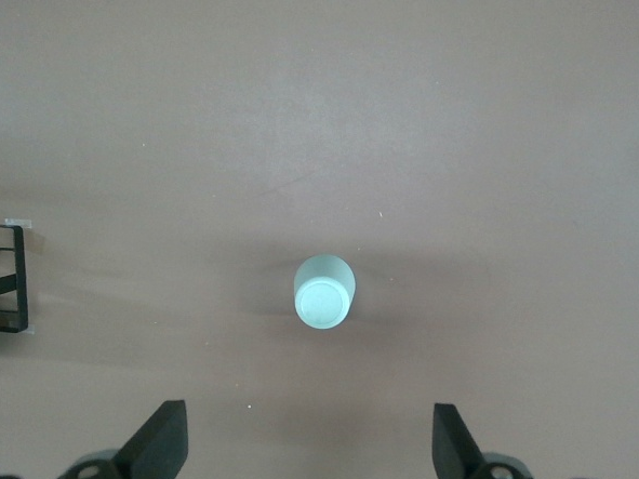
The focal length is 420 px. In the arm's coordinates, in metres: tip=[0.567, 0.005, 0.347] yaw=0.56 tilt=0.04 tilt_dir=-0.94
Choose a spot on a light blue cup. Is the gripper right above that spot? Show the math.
Light blue cup: pixel (323, 281)
Where the gripper would land: (328, 281)
Error right in the picture ~ -0.005 m
Error up in the picture ~ 0.000 m
Picture right, in the arm's axes = (cos(yaw), sin(yaw)) = (cos(0.56), sin(0.56)) = (0.847, 0.531)
Picture up, in the arm's axes = (-sin(yaw), cos(yaw)) = (-0.531, 0.847)
Move = error right * picture right + error up * picture up = -0.005 * (0.847, 0.531) + 0.000 * (-0.531, 0.847) = (-0.004, -0.003) m
Target = tip + move = (0.567, 0.005) + (-0.004, -0.003) = (0.563, 0.002) m
Length of the move = sqrt((-0.004)**2 + (-0.003)**2) = 0.005 m
Lined up (within 0.02 m)? 0.005 < 0.02, so yes
